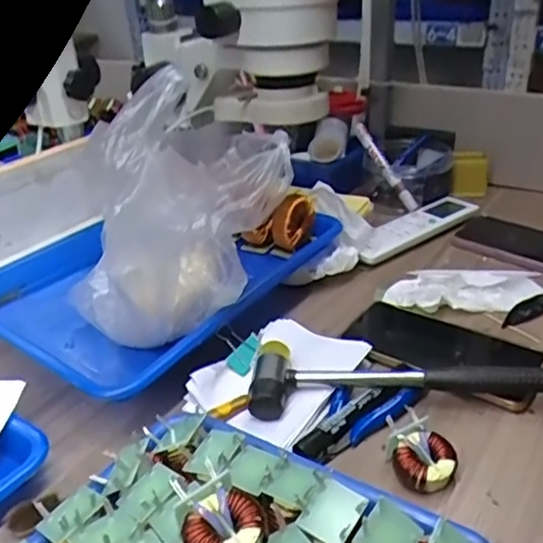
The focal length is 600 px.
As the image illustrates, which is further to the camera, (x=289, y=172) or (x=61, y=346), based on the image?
(x=61, y=346)

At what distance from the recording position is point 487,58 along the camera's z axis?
135.4 cm

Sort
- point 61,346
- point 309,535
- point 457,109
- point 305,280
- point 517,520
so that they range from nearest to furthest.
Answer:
point 309,535 → point 517,520 → point 61,346 → point 305,280 → point 457,109

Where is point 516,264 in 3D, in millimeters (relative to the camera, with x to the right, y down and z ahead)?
(261, -7, 636)

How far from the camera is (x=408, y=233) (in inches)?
26.77

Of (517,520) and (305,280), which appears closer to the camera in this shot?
(517,520)

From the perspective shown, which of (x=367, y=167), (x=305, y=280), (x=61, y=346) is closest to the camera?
(x=61, y=346)

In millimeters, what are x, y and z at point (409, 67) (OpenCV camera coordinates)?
(196, -290, 847)

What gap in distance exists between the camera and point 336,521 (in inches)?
13.27

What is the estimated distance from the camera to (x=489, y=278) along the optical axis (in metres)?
0.59

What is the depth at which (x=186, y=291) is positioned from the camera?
49.0cm

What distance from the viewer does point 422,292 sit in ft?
1.90

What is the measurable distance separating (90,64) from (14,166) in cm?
20.6

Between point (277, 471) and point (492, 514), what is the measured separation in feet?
0.46

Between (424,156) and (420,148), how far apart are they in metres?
0.02

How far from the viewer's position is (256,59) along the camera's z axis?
620mm

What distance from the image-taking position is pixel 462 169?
81.8 centimetres

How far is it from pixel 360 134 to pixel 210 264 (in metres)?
0.38

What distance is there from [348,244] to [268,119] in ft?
0.52

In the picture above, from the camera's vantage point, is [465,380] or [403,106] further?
[403,106]

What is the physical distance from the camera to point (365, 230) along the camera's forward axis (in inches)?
24.64

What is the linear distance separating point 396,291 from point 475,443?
0.19m

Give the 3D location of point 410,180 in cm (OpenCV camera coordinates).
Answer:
(17.7, -11.7, 76.2)
